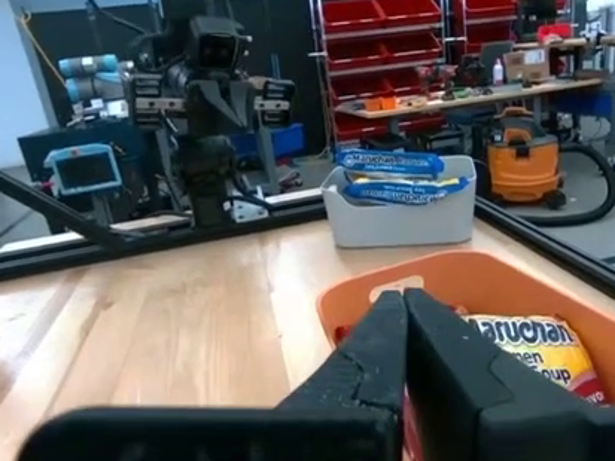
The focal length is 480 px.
1. Let me know the depth of the spot at <76, 176>. Report lengths in m. Digits only.
2.52
2. Let me know the depth of the spot at <451, 95>. Report lengths in m. Digits only.
3.15
3. Let me know the depth of the spot at <606, 171>. Report lengths in m. Digits only.
2.83
4. Let me know the depth of the spot at <571, 287>. Report lengths in m. Digits only.
0.44
